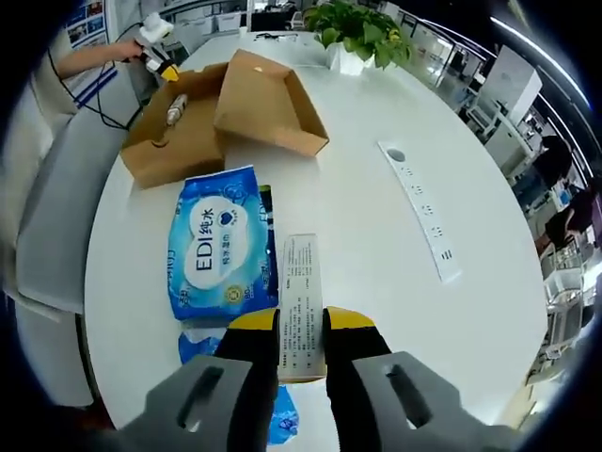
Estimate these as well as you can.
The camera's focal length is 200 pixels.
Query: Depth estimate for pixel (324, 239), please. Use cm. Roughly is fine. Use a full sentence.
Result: Pixel (324, 239) lies at roughly 25 centimeters from the camera.
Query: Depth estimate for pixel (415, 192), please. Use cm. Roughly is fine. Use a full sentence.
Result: Pixel (415, 192) lies at roughly 30 centimeters from the camera.
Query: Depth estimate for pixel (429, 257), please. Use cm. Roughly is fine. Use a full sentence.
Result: Pixel (429, 257) lies at roughly 25 centimeters from the camera.
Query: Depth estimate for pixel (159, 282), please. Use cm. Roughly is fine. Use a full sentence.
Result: Pixel (159, 282) lies at roughly 19 centimeters from the camera.
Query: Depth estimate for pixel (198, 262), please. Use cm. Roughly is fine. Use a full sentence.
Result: Pixel (198, 262) lies at roughly 18 centimeters from the camera.
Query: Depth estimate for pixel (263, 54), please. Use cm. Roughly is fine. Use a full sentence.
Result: Pixel (263, 54) lies at roughly 61 centimeters from the camera.
